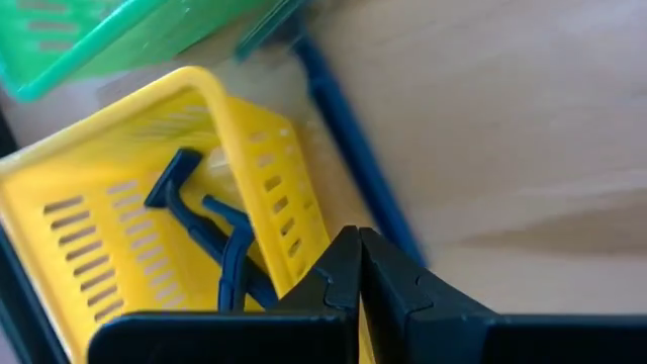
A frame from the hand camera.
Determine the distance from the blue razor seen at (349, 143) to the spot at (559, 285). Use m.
0.095 m
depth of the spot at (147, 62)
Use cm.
13.7 cm
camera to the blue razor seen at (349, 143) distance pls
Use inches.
5.0 in
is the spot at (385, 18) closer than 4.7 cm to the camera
nope
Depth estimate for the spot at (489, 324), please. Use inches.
1.3 in
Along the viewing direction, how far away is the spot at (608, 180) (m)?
0.105 m
